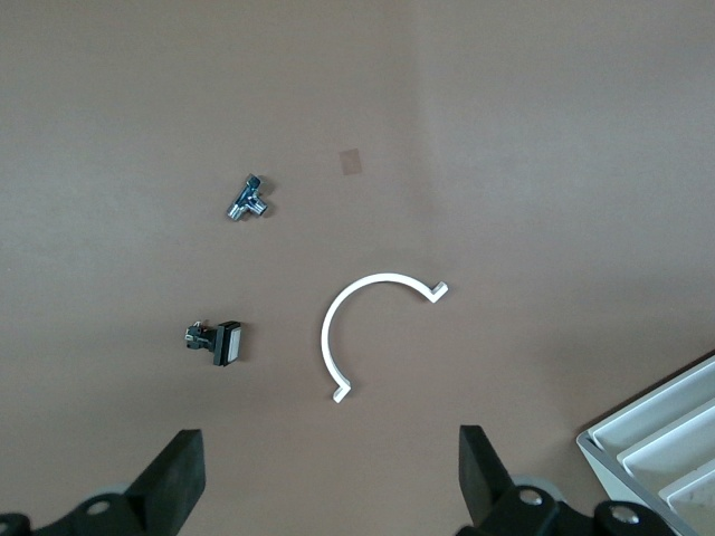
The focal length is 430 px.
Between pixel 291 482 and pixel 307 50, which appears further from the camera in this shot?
pixel 291 482

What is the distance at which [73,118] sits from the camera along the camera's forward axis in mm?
517

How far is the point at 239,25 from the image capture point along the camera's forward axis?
51.5 cm

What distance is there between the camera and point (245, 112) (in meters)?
0.523

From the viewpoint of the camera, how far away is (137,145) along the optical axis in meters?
0.522

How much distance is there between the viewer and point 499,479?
0.114m

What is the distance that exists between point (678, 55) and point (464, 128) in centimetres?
28.2

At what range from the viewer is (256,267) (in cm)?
53.7

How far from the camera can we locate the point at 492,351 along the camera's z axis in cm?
55.4

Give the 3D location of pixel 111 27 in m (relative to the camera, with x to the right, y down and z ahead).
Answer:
(-0.297, -0.292, 0.511)

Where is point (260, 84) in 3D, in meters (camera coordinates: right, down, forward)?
(-0.121, -0.228, 0.521)

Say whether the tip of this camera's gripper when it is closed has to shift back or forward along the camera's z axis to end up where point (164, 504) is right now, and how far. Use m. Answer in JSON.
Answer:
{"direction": "back", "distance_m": 0.043}

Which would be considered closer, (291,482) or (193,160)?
(193,160)

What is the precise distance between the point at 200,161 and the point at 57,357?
0.306 metres

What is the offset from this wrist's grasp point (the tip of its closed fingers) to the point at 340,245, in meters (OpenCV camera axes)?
(-0.015, -0.097, 0.374)

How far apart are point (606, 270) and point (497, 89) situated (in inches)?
10.49

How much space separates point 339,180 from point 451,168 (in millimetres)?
140

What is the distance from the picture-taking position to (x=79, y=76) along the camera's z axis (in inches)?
20.23

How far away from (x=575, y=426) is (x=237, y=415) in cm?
44.1

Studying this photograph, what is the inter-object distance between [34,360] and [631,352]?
763 mm

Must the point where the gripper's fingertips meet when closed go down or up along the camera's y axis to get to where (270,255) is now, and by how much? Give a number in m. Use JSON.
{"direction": "up", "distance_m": 0.084}

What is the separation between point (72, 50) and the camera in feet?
1.678

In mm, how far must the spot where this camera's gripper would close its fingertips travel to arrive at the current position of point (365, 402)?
404

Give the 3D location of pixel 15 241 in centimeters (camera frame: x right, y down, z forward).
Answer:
(-42.4, -3.8, 52.6)
